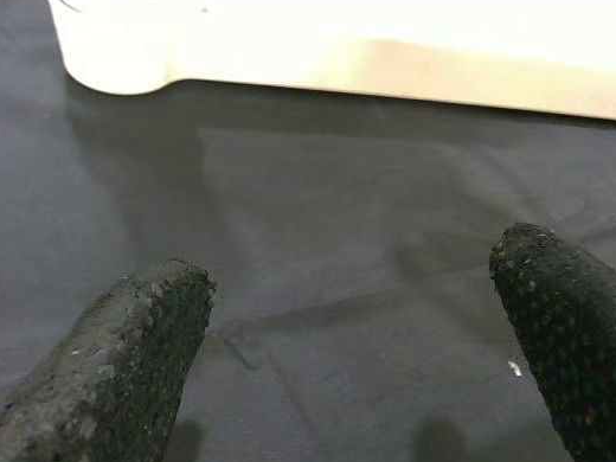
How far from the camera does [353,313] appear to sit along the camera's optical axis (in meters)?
0.200

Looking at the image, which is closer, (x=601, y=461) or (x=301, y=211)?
(x=601, y=461)

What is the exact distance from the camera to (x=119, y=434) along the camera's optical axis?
0.213ft

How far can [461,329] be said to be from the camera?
0.681 feet

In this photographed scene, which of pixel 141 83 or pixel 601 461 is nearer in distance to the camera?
pixel 601 461

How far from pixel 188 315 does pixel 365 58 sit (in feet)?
0.682

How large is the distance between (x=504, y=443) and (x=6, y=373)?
0.578 feet

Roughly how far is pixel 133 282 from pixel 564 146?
1.021 ft

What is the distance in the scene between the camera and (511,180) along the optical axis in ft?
0.917

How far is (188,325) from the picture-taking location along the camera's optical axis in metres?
0.092

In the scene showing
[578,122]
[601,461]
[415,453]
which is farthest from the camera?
[578,122]

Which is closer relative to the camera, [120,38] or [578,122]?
[120,38]

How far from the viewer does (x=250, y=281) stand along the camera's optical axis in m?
0.199

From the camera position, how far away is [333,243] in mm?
220

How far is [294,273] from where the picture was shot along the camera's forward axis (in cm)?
20.6

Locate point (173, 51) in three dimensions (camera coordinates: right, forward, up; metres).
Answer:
(-0.067, 0.241, 0.089)

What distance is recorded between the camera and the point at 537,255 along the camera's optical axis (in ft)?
0.285

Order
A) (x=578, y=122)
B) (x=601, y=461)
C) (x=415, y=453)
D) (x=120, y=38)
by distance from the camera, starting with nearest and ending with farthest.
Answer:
(x=601, y=461) → (x=415, y=453) → (x=120, y=38) → (x=578, y=122)

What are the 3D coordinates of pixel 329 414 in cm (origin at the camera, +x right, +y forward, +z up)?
(0.8, 17.2, -6.6)

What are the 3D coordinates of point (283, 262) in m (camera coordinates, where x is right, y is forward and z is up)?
(-0.010, 0.208, -0.014)

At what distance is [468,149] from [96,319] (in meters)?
0.258

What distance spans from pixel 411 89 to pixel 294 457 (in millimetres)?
210
